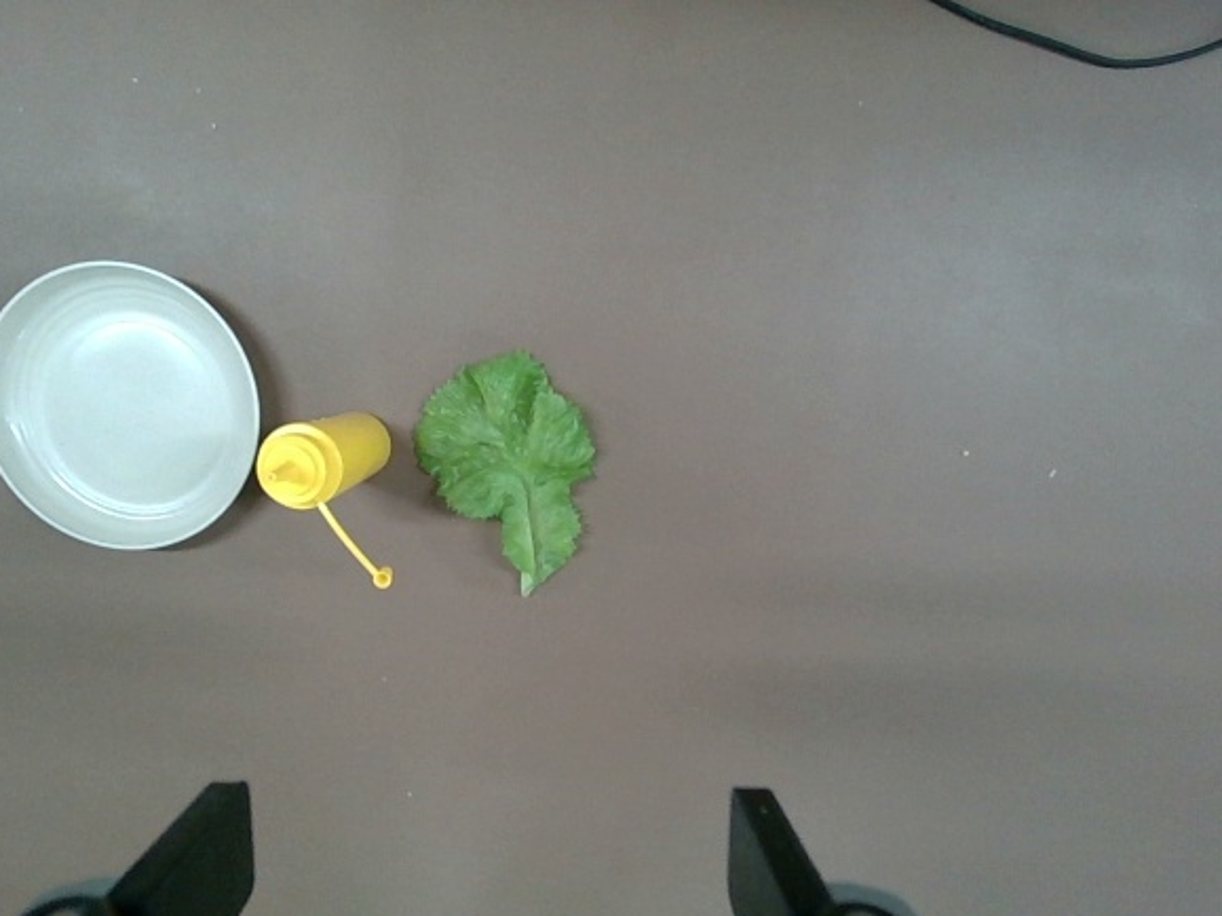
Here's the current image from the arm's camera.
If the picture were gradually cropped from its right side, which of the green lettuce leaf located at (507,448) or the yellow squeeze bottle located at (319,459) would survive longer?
The yellow squeeze bottle
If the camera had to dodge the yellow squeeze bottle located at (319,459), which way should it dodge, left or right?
Right
